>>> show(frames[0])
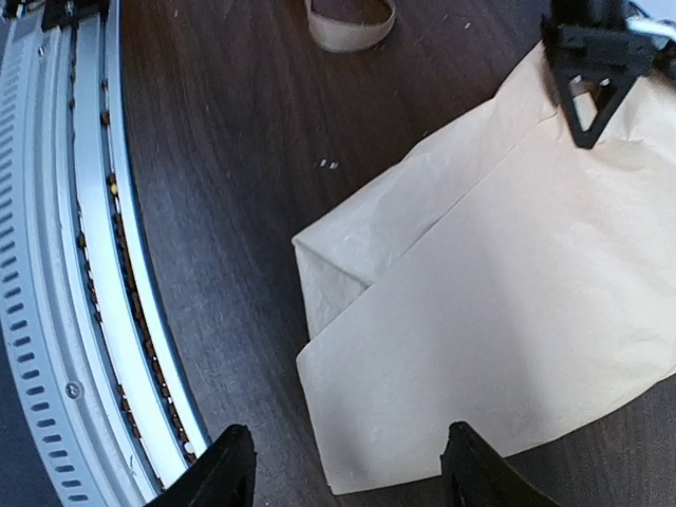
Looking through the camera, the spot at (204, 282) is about 19.4 cm away.
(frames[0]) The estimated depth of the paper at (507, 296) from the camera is 20.4 cm.
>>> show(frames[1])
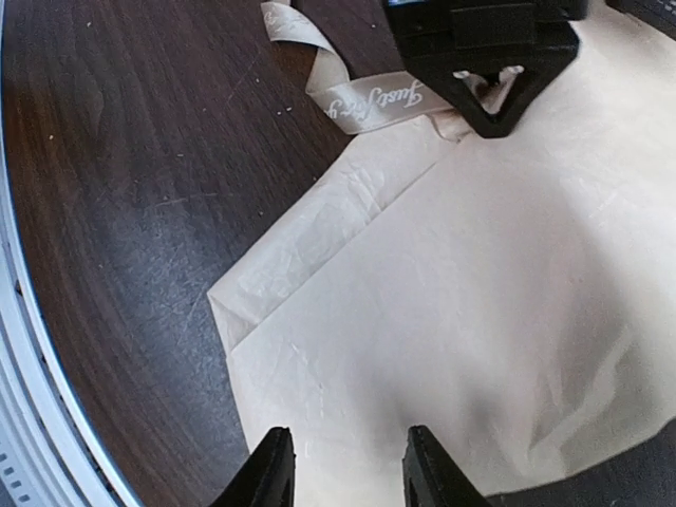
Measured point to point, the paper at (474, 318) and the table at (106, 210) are 20.5 cm apart.
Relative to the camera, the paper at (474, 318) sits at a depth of 15.3 cm.
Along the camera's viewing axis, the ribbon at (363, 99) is 17.2 cm out.
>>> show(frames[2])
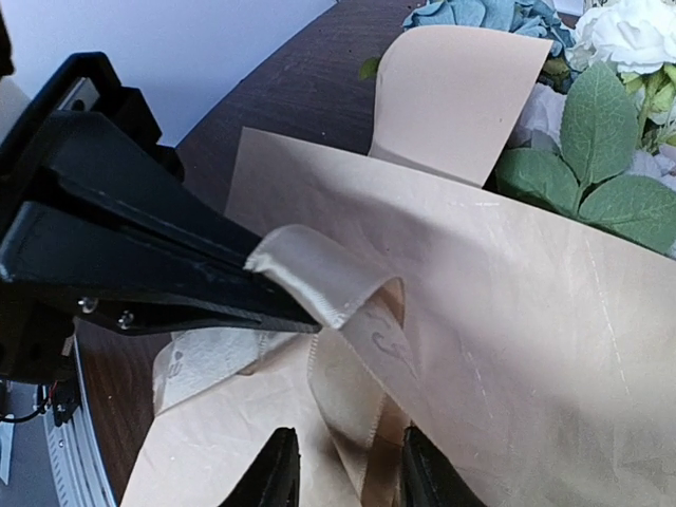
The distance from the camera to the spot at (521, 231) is 10.7 cm.
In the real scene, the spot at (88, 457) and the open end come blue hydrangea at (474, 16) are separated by 53.2 cm, point to point.
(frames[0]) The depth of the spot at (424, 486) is 18.9 cm.
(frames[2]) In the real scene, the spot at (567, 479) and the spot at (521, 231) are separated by 8.3 cm, point to point.
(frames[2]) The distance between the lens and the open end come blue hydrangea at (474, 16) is 18.2 cm.
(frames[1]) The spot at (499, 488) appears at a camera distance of 13.5 cm.
